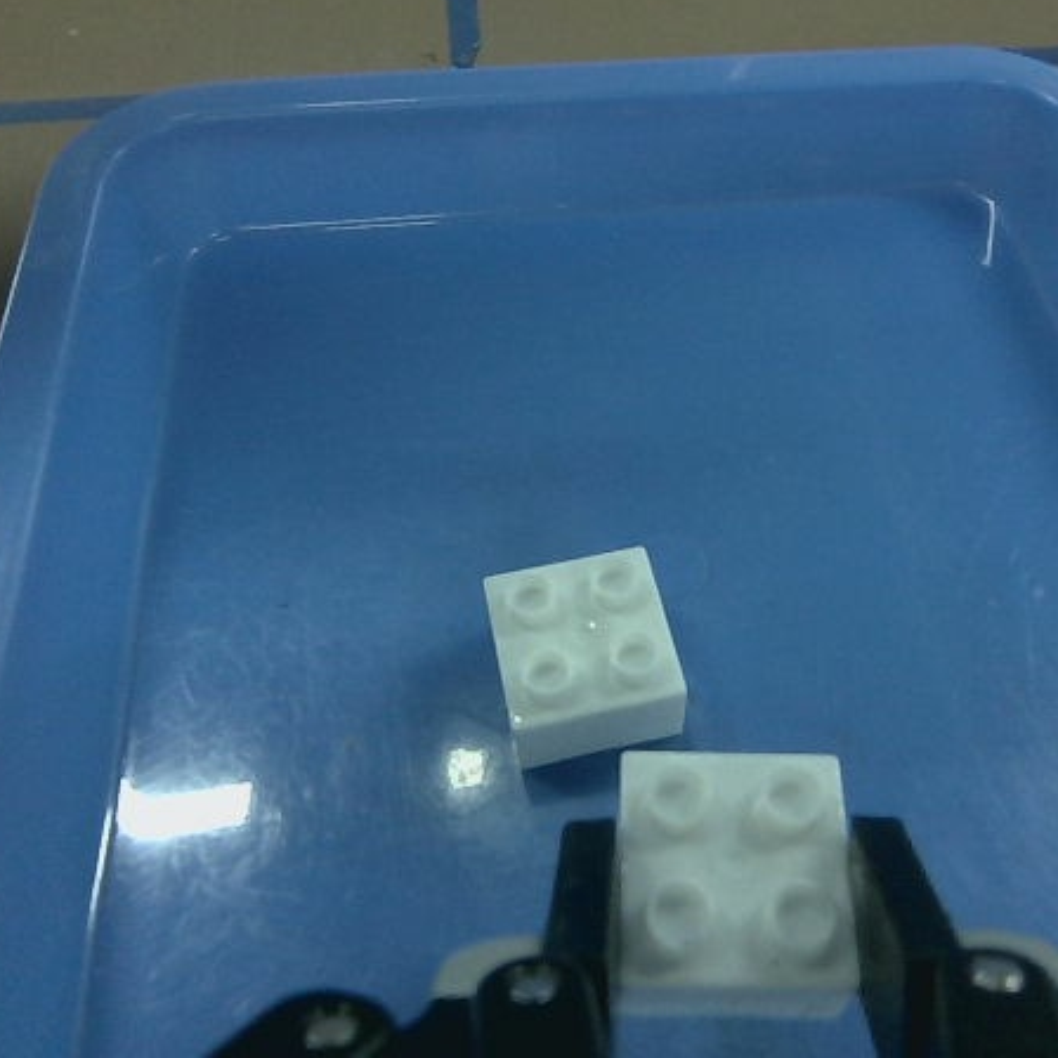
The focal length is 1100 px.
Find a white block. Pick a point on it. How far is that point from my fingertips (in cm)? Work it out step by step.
Where the fingertips would meet: at (732, 886), depth ~ 16.0 cm
White block: at (591, 678), depth ~ 19.8 cm
Ahead = object depth - fingertip depth = 19.8 - 16.0 = 3.8 cm
Right of the fingertips ~ -2.3 cm
Down from the fingertips ~ -2.4 cm
Distance = sqrt(ahead**2 + right**2 + down**2) = sqrt(3.8**2 + (-2.3)**2 + (-2.4)**2) = 5.0 cm
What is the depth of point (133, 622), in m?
0.221
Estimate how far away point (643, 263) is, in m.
0.288
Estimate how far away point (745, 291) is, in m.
0.284
